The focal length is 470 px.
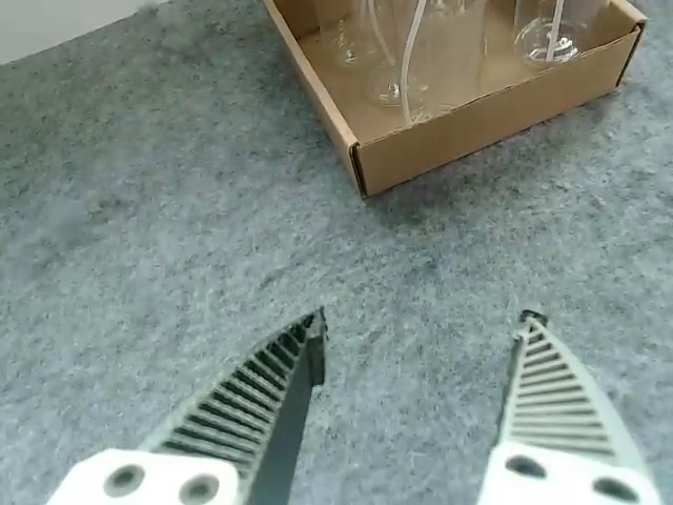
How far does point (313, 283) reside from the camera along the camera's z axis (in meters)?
0.23

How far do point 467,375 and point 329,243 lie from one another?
9.2 centimetres

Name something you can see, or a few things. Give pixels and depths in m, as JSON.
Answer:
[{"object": "box", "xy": [473, 121], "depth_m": 0.228}]

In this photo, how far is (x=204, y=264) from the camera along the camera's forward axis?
251 mm

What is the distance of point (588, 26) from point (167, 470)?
0.28 meters

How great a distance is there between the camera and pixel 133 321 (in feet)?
0.80

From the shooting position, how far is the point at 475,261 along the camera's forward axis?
0.22m

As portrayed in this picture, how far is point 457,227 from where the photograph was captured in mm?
232

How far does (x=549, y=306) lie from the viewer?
205 mm

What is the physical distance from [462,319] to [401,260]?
0.04 m

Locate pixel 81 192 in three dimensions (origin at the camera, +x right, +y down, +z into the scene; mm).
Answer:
(-159, -38, 297)

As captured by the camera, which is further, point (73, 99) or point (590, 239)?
point (73, 99)

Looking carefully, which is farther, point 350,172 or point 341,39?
point 341,39

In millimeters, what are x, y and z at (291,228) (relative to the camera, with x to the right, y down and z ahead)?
(-24, -13, 251)

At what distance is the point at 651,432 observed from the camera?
17.4 centimetres

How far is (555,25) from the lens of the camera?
0.880ft

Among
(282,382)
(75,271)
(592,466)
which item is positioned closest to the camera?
(592,466)

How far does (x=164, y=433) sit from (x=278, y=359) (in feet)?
0.10
